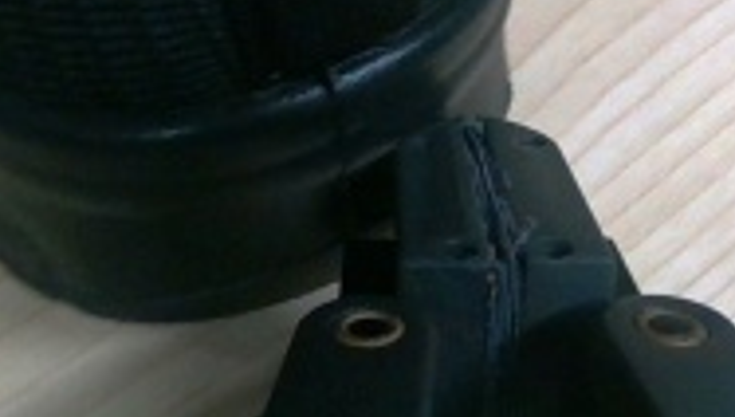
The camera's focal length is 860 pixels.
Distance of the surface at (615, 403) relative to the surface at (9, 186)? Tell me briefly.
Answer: ~7.5 centimetres
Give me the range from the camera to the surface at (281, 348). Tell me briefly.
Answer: It's 13.1 centimetres away.
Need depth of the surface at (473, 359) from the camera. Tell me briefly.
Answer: About 8.1 centimetres.
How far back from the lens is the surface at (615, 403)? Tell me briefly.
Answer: Around 7.1 centimetres.
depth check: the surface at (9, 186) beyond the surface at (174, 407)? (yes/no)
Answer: no
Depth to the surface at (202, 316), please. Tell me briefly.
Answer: Somewhere near 12.5 centimetres.
